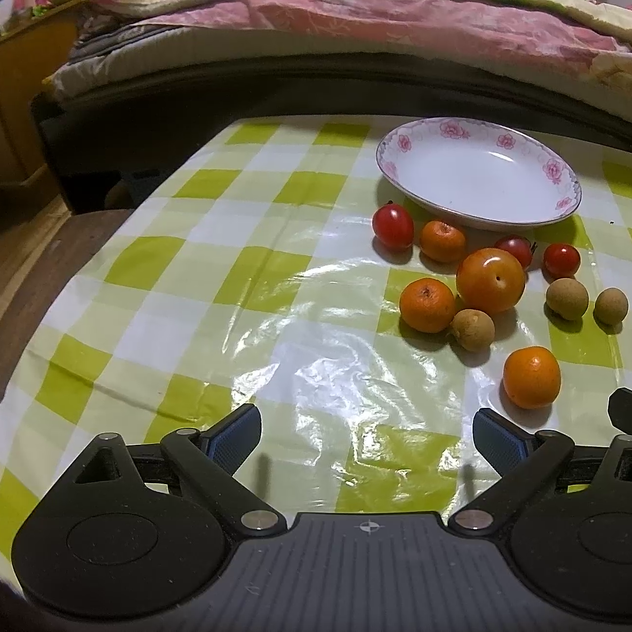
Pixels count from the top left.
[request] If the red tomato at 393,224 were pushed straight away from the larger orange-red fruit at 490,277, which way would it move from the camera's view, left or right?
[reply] left
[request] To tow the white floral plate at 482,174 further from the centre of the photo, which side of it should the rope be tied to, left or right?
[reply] right
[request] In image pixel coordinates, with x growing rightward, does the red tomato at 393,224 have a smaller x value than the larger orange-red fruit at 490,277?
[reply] yes
